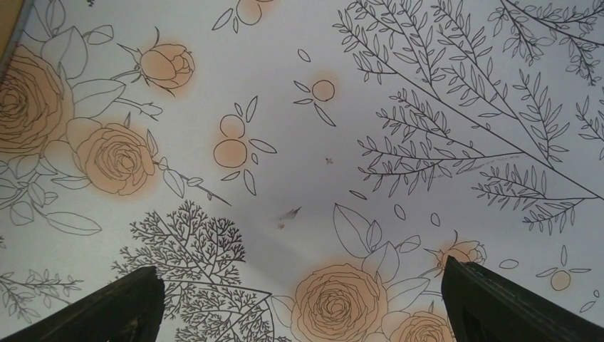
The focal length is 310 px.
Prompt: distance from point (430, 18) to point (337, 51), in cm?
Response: approx. 4 cm

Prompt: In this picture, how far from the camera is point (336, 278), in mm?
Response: approx. 127 mm

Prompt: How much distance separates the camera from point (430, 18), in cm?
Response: approx. 11 cm

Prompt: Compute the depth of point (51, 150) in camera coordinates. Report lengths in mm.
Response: approx. 113 mm

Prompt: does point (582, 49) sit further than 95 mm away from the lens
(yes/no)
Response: yes

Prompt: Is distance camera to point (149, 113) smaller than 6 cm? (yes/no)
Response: no

